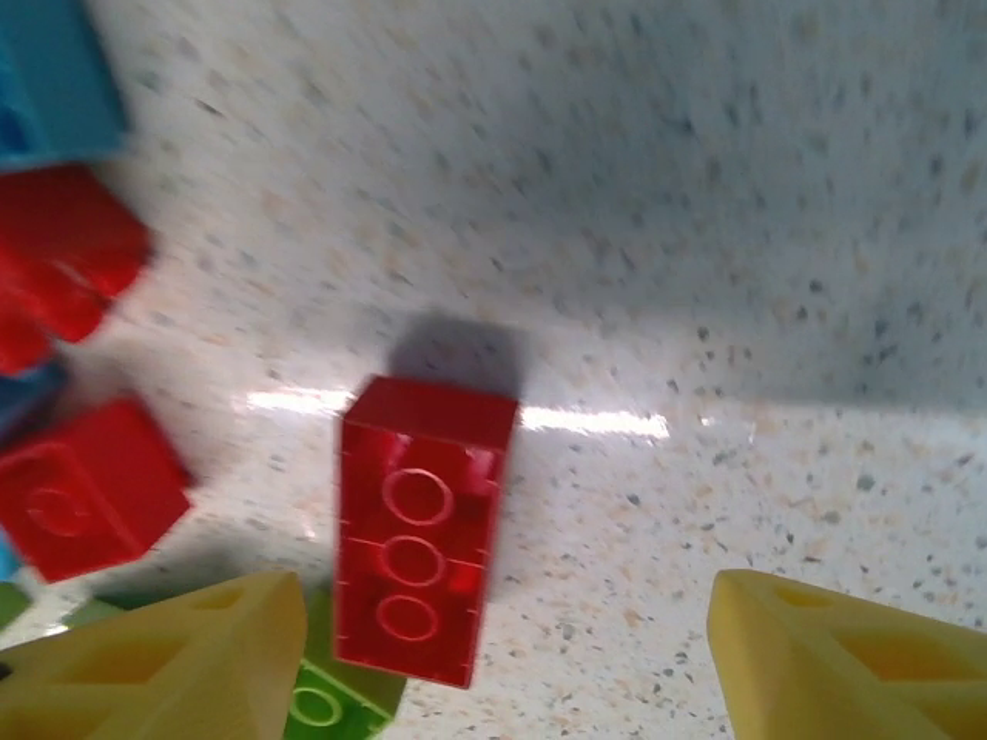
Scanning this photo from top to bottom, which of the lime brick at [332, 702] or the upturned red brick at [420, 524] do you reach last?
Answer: The lime brick.
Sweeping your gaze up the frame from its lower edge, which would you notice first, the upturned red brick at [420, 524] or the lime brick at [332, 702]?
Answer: The lime brick.
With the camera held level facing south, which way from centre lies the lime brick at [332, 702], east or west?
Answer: East.
